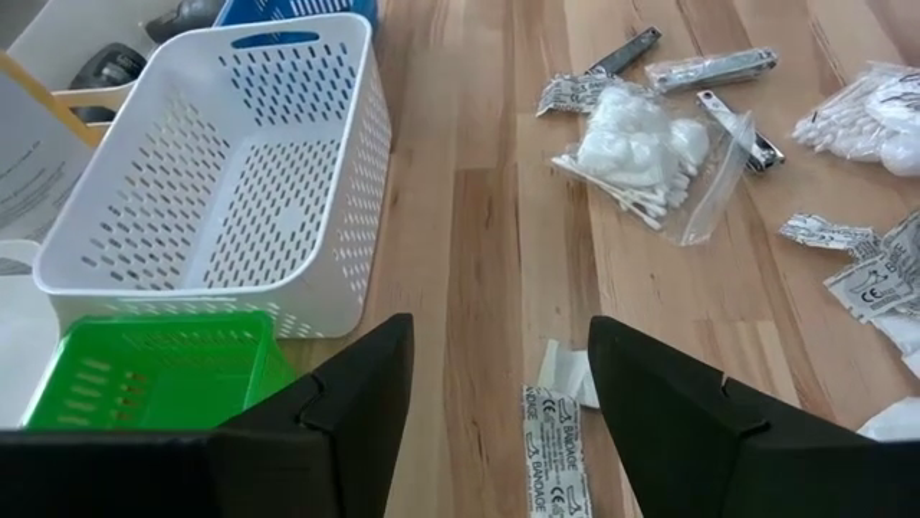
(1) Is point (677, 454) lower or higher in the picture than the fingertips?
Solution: Lower
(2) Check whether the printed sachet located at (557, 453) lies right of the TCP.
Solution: Yes
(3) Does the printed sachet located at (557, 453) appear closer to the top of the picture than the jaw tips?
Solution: No
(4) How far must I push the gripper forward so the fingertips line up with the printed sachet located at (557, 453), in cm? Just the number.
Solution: 8.6
